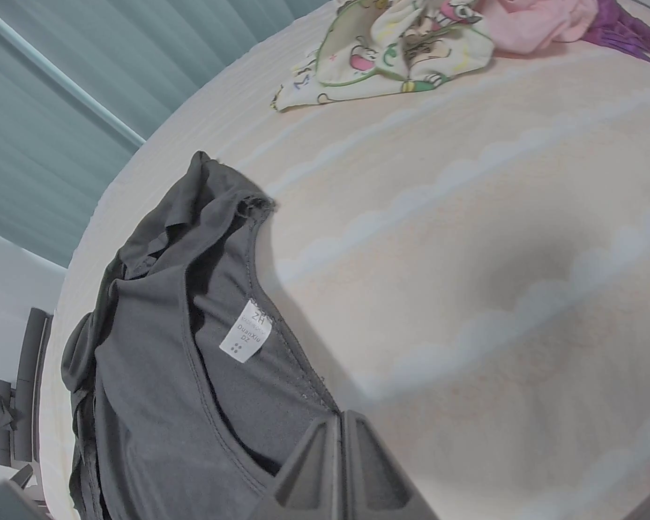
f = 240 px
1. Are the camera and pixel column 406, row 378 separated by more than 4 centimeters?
Yes.
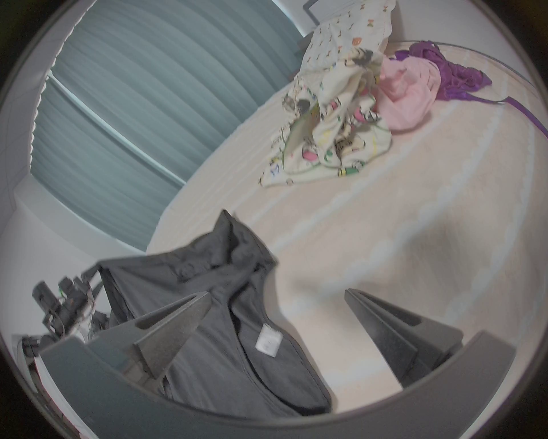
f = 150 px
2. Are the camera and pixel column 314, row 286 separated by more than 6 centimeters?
Yes.
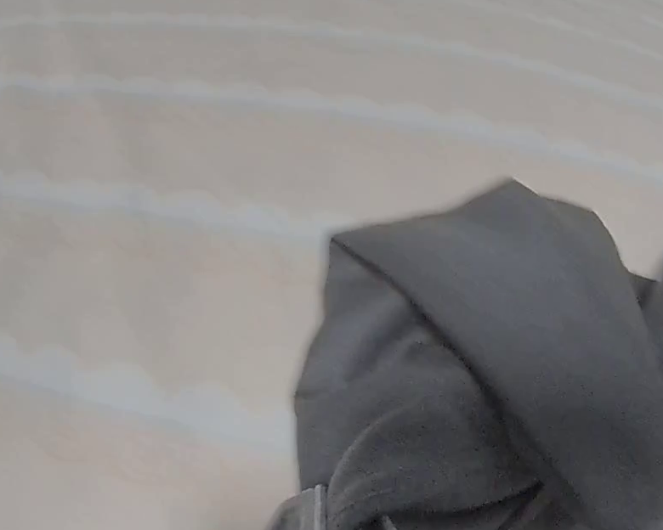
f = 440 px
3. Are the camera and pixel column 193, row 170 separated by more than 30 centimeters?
No.
